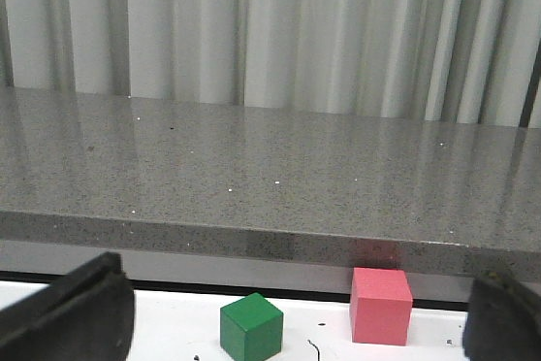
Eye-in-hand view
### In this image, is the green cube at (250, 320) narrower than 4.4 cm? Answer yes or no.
no

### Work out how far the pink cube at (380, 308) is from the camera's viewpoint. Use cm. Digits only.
51.0

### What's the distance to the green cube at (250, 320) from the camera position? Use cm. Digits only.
47.5

